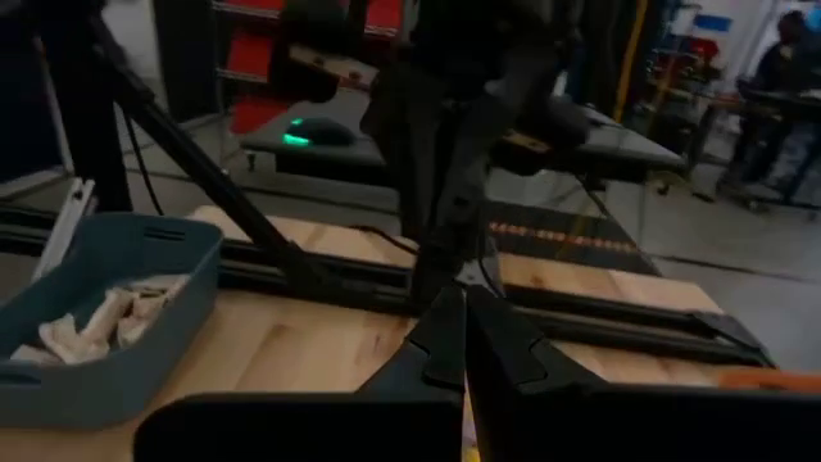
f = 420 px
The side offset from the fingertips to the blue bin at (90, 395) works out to 232 mm left.
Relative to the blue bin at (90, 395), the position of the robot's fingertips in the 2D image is higher.
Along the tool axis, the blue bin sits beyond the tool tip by 127 mm.
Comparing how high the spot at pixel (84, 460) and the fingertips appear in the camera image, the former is lower.
